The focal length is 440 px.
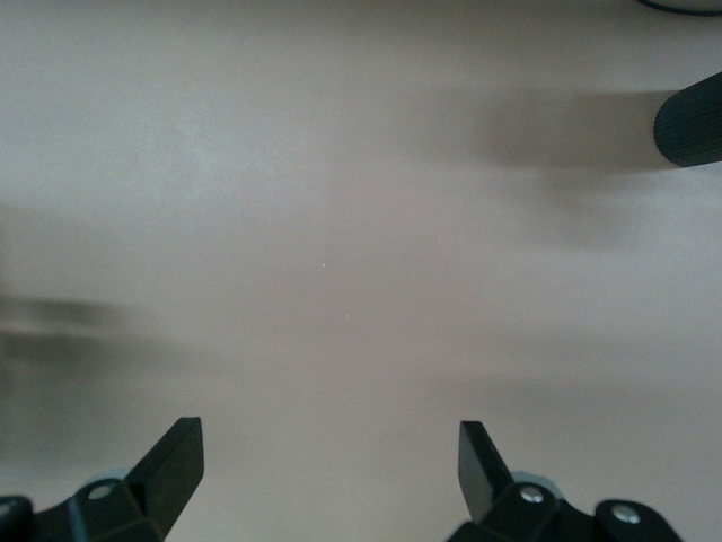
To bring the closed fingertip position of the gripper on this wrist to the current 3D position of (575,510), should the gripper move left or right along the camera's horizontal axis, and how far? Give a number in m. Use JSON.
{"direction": "right", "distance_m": 0.064}

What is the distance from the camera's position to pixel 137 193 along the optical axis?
0.585m

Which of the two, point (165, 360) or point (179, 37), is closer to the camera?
point (179, 37)

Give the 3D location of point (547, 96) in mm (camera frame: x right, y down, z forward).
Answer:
(231, -221, 545)

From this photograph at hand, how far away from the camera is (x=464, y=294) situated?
1.901ft

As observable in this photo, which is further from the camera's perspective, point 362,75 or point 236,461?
point 236,461

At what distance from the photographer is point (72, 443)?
0.634 metres

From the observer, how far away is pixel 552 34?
536mm

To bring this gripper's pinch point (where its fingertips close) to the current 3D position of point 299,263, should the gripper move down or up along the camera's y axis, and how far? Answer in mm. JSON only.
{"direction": "up", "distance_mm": 72}

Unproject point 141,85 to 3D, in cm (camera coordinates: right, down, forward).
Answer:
(-29.1, -24.6, 56.7)

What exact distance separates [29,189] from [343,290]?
451 mm

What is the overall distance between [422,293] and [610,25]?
40.4cm

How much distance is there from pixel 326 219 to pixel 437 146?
0.561ft

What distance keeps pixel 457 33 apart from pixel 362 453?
570 millimetres

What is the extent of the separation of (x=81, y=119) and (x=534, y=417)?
0.730 meters

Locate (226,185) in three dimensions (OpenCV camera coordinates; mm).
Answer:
(-182, -115, 578)

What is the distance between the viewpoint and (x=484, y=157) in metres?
0.557

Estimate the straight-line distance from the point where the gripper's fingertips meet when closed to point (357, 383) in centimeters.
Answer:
44.7

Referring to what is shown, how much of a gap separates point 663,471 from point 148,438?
0.726 metres

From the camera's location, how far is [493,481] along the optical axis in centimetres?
11.4

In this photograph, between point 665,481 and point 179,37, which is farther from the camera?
point 665,481

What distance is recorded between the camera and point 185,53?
560mm

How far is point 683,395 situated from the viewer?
0.581 m

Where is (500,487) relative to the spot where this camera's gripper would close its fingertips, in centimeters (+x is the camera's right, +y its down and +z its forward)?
(4.7, -0.3, -5.0)

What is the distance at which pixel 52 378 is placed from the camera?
0.623 metres
